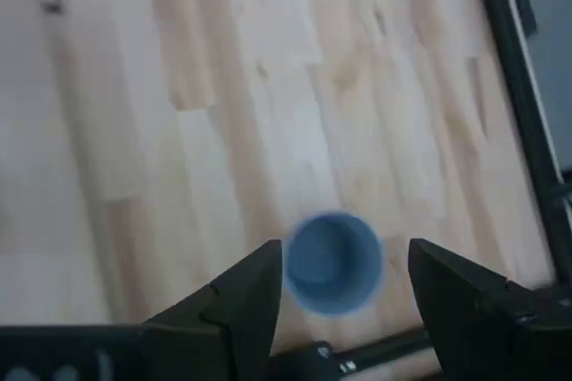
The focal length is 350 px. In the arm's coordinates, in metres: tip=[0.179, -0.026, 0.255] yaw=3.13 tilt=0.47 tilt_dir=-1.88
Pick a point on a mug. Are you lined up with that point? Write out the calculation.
Mug: pixel (333, 264)
Going straight down, the gripper lands at: (285, 230)
Error right in the image ≈ 0.053 m
Error up in the image ≈ -0.036 m
Image right, in the arm's axes = (cos(yaw), sin(yaw)) = (cos(3.13), sin(3.13)) = (-1.000, 0.012)
Image up, in the arm's axes = (-sin(yaw), cos(yaw)) = (-0.012, -1.000)
Move = error right · image right + error up · image up = 0.053 · (-1.000, 0.012) + (-0.036) · (-0.012, -1.000) = (-0.053, 0.037) m
Goal = tip + move = (0.179, -0.026) + (-0.053, 0.037) = (0.126, 0.011) m
Length of the move = √((-0.053)² + 0.037²) = 0.065 m
Lined up (within 0.02 m)? 0.065 ≥ 0.02, so no
